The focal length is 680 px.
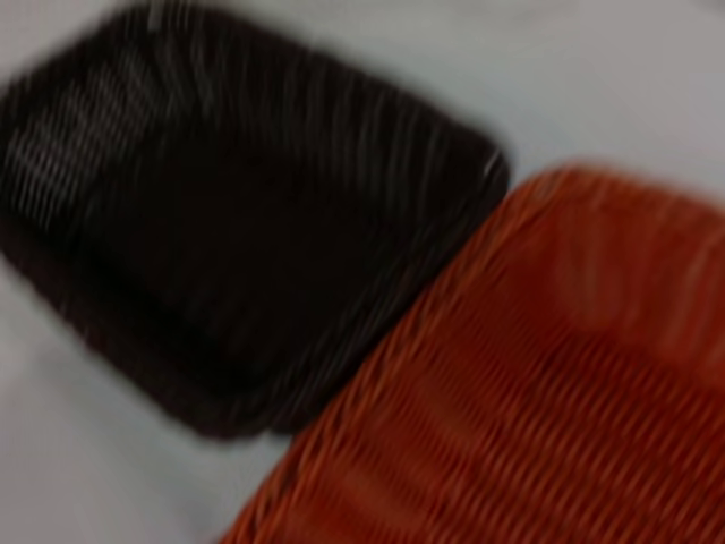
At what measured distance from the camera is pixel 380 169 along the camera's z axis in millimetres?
401

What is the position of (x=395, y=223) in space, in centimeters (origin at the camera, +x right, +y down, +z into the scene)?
(1.5, -3.0, 40.8)

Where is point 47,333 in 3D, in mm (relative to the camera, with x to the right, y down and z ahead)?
(-200, 37, 429)

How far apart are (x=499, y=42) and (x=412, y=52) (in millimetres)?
61

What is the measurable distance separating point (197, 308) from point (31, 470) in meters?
0.12

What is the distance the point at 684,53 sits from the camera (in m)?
0.45

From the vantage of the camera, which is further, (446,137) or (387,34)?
(387,34)

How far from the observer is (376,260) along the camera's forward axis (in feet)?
1.32

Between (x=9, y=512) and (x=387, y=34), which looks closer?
(x=9, y=512)

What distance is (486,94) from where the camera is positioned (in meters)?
0.47

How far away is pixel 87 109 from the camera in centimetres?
44.1

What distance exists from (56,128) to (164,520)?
0.816ft

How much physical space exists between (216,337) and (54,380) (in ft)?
0.34

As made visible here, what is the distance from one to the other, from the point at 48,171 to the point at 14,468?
18.1 cm

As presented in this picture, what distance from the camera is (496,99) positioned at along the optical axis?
46.1 centimetres

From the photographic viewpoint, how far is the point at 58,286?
1.090ft

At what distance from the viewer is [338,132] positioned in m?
0.41

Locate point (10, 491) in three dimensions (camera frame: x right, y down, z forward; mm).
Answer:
(-194, 118, 373)

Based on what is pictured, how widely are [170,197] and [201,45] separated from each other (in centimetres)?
10.0

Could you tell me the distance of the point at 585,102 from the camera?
1.455ft
